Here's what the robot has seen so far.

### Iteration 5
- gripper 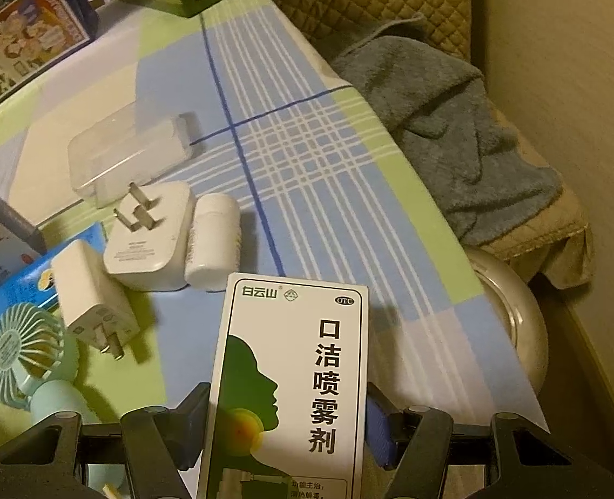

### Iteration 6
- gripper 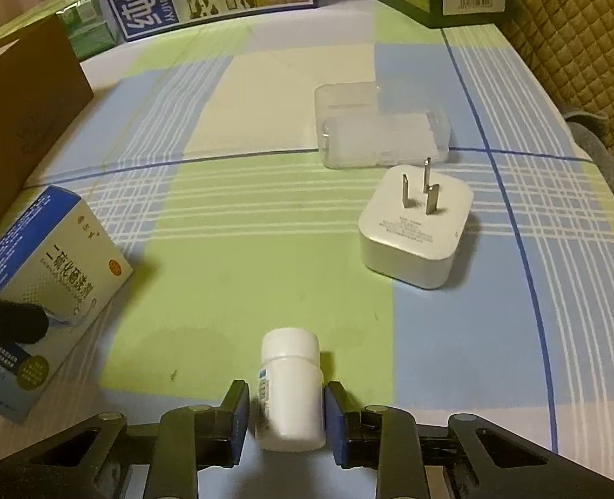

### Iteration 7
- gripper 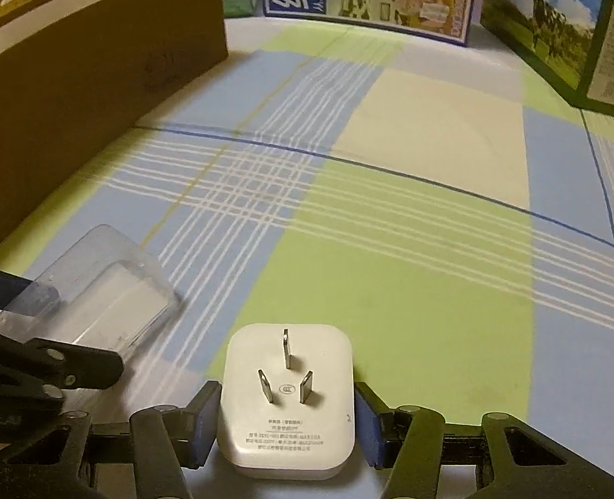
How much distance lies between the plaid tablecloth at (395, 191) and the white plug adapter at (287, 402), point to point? 17 cm
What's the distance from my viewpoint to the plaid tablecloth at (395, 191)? 26 cm
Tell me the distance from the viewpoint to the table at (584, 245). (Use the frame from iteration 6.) 20 cm
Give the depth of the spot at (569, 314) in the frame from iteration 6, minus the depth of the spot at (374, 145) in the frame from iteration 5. -7 cm
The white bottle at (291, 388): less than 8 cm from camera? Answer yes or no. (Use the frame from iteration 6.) No
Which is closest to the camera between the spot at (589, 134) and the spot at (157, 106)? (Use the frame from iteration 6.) The spot at (157, 106)
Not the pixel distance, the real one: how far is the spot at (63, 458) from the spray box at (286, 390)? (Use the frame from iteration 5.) 7 cm
